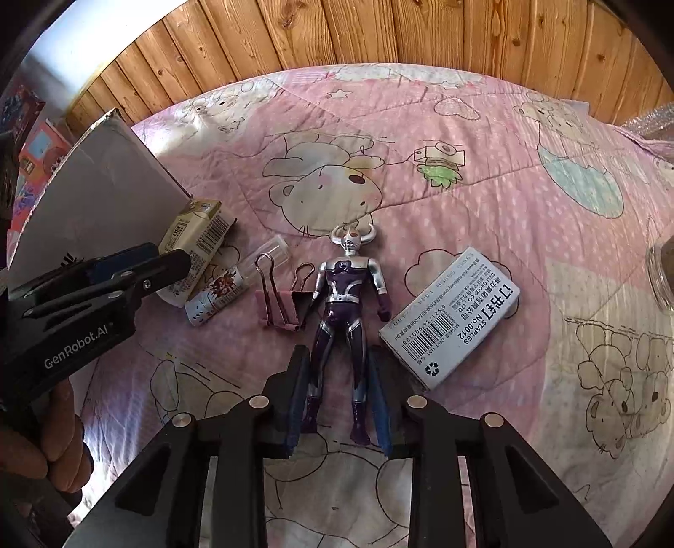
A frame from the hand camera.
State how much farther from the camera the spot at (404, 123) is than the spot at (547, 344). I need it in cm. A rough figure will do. About 8 centimetres
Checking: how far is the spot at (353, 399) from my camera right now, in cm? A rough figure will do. About 11 centimetres
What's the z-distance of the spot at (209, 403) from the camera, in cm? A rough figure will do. About 13 centimetres
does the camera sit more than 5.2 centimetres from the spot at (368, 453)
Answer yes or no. Yes
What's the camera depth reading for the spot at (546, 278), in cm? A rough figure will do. About 11 centimetres
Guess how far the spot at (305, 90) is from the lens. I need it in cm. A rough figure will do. About 24 centimetres
